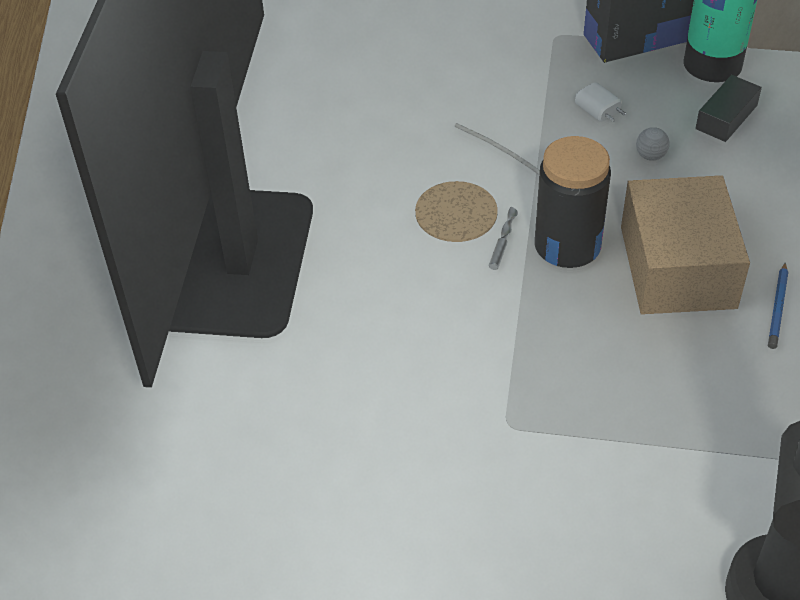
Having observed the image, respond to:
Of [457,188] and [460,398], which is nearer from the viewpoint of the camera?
[460,398]

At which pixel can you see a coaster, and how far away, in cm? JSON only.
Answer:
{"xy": [456, 211], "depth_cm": 149.8}

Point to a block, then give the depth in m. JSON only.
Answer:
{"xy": [728, 108], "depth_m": 1.562}

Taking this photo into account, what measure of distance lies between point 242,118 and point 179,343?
14.54 inches

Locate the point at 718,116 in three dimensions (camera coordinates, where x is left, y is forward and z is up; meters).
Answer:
(-0.388, 1.552, 0.223)

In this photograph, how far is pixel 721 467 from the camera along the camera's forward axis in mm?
1261

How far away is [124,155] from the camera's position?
1.052 metres

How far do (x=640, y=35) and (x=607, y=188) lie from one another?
0.381m

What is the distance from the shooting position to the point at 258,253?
4.774 ft

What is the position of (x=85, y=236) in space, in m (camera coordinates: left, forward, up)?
(0.369, 1.495, 0.074)

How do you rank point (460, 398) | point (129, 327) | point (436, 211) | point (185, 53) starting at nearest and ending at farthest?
point (129, 327), point (185, 53), point (460, 398), point (436, 211)

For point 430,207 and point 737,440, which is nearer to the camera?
point 737,440

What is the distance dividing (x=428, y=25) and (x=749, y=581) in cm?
90.9

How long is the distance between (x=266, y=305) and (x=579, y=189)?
1.190ft

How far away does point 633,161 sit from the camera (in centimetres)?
154.9

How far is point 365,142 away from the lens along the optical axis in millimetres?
1588

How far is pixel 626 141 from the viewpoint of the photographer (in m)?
1.573

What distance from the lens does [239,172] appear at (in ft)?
4.439

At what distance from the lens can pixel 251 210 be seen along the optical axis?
1424 mm
